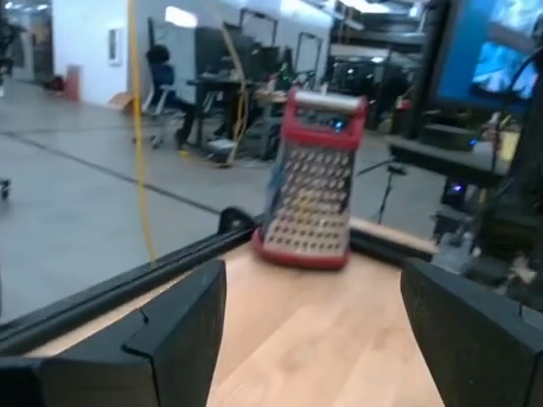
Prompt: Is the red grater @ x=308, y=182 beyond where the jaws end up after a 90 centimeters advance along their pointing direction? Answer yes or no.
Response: No

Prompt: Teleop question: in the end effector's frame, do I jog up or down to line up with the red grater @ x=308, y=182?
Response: Down

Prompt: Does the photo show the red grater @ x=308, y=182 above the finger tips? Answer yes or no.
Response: Yes

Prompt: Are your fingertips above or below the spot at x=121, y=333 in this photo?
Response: Above

